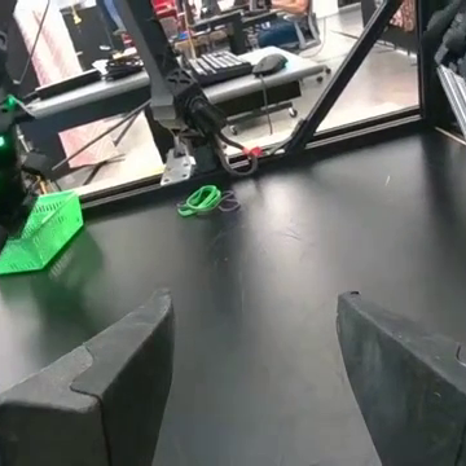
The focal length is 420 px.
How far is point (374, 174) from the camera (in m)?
0.565
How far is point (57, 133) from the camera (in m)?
1.046
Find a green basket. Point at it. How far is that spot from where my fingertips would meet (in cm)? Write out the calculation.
Where the fingertips would meet: at (258, 310), depth ≈ 11.0 cm
Green basket: at (56, 220), depth ≈ 59.7 cm
Ahead = object depth − fingertip depth = 59.7 − 11.0 = 48.7 cm
Right of the fingertips ≈ -24.3 cm
Down from the fingertips ≈ -4.3 cm
Total distance = √(ahead² + right² + down²) = √(48.7² + (-24.3)² + (-4.3)²) = 54.6 cm
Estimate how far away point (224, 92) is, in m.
1.009
